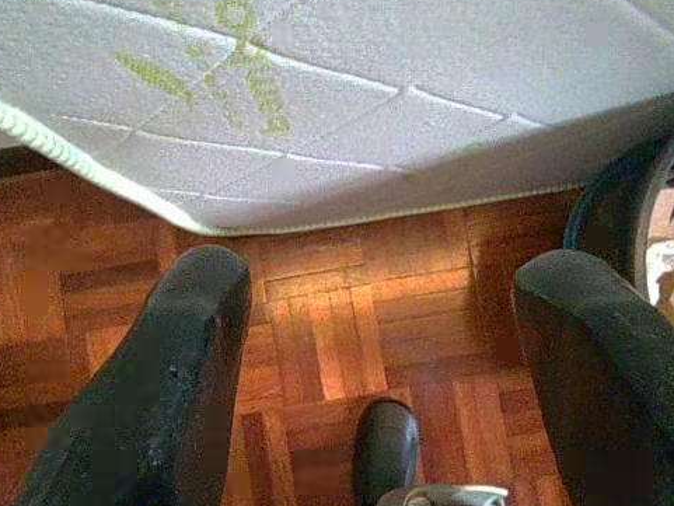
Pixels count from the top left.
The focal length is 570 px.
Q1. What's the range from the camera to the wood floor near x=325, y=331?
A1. 676 mm

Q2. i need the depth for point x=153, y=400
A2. 62 mm

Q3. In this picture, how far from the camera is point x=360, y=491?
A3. 630 mm

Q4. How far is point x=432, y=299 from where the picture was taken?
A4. 671 mm

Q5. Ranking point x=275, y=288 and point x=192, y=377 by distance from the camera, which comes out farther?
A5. Point x=275, y=288

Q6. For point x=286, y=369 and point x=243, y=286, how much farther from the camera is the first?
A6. 577 mm

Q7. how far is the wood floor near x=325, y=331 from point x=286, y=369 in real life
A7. 64 mm

